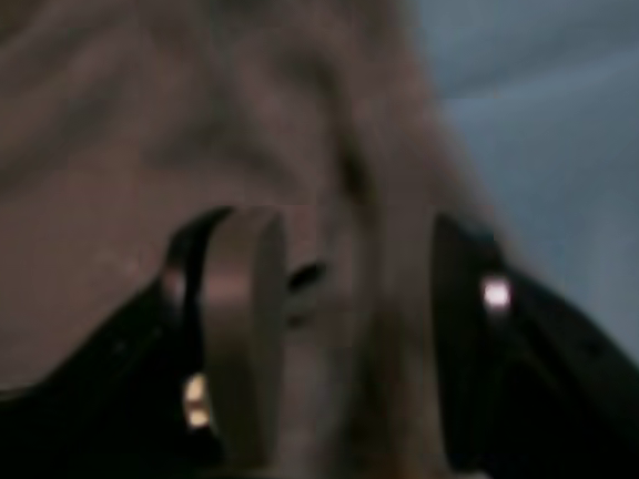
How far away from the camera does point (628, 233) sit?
15.0 centimetres

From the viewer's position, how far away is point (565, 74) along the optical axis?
6.13 inches

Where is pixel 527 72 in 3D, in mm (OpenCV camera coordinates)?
(54, -43, 159)

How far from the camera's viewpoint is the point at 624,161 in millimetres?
150

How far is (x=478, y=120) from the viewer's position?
0.16 metres

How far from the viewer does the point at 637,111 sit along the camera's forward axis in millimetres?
150

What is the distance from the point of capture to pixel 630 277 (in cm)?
14.9

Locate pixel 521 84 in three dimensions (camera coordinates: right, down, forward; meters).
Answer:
(0.053, -0.040, 0.160)

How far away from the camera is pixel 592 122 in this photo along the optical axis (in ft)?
0.50

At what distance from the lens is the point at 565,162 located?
155 millimetres

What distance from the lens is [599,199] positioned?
15.2 centimetres

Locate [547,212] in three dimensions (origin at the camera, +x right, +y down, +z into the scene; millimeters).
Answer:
(59, -7, 156)
